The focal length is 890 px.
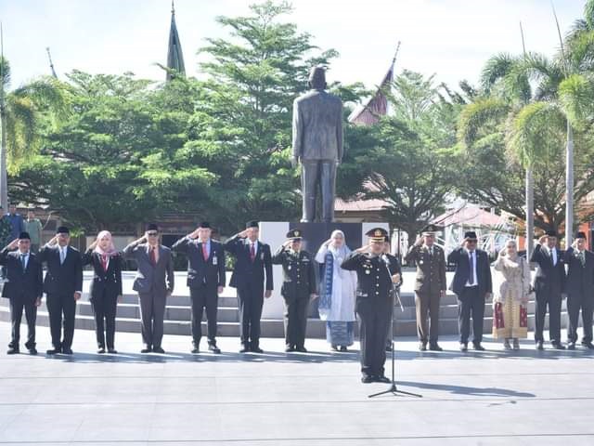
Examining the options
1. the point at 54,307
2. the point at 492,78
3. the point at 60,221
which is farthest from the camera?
the point at 60,221

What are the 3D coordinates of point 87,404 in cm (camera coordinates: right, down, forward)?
(-196, 170, 834)

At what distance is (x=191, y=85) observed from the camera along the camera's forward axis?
36006 millimetres

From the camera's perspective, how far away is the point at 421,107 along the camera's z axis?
39205 millimetres

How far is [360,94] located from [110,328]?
83.8 feet

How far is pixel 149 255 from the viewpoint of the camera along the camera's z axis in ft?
40.4

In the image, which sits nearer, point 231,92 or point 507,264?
point 507,264

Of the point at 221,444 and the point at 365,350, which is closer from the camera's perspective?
the point at 221,444

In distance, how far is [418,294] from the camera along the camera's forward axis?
12.7m

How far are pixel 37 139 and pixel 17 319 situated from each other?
15570 mm

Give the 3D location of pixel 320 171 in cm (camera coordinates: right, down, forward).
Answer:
(37, -80, 1382)

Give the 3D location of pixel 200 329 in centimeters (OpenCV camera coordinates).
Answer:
(-136, 150, 1256)

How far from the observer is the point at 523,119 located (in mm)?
24464

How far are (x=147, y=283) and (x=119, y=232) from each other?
2789 centimetres

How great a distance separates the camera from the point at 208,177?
32.9m

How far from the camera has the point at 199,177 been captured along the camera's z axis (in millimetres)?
32719

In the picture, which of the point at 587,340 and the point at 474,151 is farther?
the point at 474,151

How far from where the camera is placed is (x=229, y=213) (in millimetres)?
35555

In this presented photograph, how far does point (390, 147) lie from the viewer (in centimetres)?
3541

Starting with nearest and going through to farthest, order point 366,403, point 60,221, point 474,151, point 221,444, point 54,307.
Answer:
point 221,444 → point 366,403 → point 54,307 → point 474,151 → point 60,221

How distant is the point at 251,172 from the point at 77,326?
2035cm

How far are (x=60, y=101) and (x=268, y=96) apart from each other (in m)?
10.1

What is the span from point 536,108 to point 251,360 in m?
15.8
